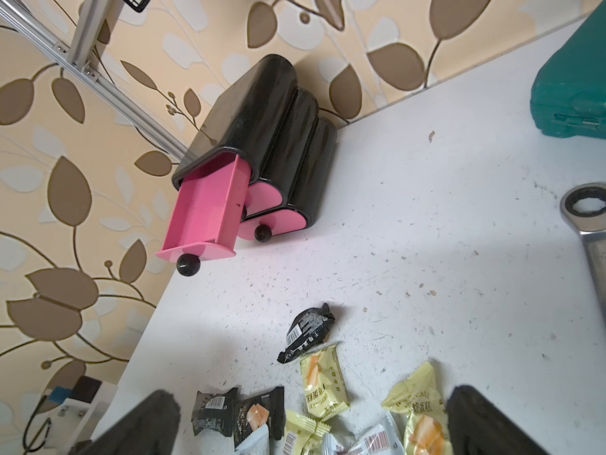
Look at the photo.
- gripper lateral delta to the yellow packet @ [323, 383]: 18 mm right
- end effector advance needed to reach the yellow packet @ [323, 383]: 144 mm
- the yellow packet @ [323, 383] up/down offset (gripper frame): 165 mm down
